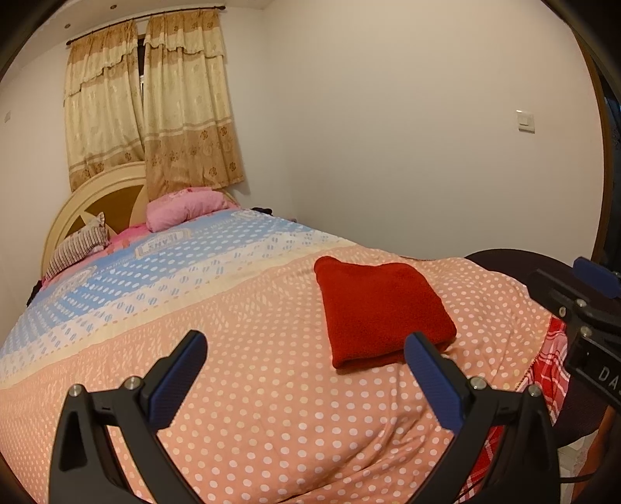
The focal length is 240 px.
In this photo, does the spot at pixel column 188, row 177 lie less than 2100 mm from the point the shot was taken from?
yes
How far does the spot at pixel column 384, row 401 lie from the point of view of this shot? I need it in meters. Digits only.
0.247
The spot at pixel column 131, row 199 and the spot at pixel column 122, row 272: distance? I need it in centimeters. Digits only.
103.9
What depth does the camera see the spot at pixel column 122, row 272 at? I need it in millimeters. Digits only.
779
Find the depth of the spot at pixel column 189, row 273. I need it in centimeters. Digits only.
66.9
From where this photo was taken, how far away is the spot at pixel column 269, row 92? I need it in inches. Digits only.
74.4
